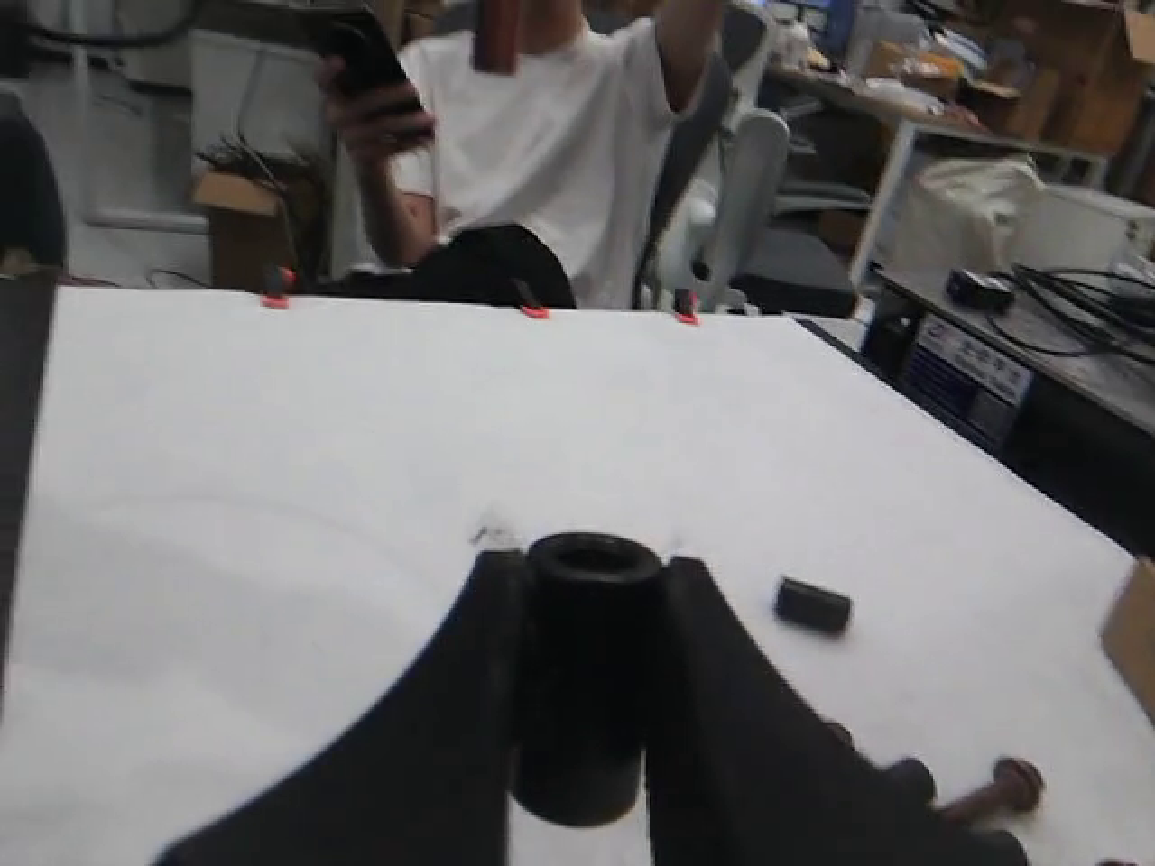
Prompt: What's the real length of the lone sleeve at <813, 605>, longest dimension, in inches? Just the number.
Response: 1.5

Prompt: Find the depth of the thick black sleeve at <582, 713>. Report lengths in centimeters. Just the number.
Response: 10.5

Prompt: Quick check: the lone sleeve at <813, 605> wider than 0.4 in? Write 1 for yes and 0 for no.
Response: 1

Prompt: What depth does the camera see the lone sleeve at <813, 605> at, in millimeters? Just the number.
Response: 417

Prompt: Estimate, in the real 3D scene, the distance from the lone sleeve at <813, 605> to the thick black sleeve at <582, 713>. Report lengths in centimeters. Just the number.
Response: 33.5

